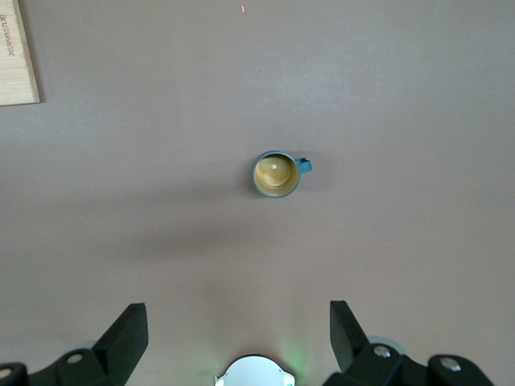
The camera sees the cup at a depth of 63.1 centimetres.
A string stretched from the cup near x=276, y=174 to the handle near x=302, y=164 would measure 6.5 centimetres.
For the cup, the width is 9.5 centimetres.
